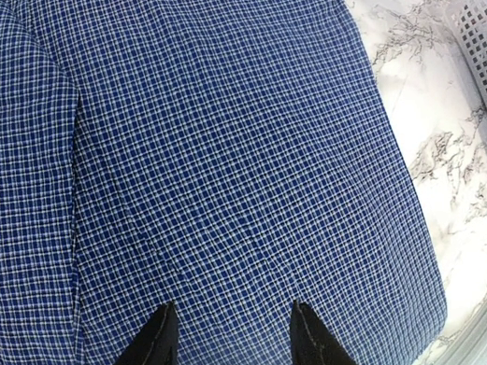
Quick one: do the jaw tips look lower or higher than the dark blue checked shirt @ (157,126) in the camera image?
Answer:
Lower
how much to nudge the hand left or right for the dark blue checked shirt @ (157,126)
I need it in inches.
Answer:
Left by 2 in
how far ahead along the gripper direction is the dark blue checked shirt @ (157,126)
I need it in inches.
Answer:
Roughly 5 in
